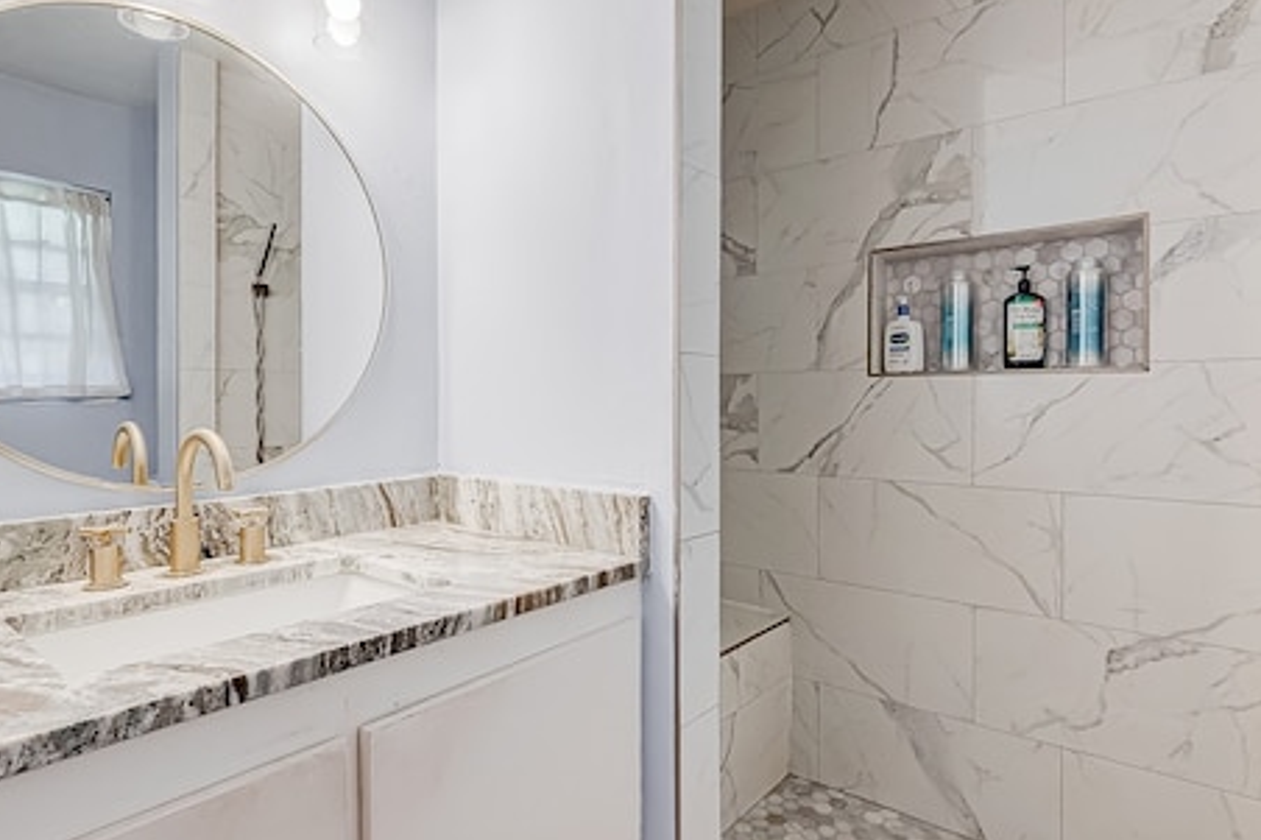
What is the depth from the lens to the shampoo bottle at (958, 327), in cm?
208.0
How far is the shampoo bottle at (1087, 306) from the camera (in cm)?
187.8
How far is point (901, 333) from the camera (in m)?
2.146
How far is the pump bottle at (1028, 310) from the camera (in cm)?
195.9
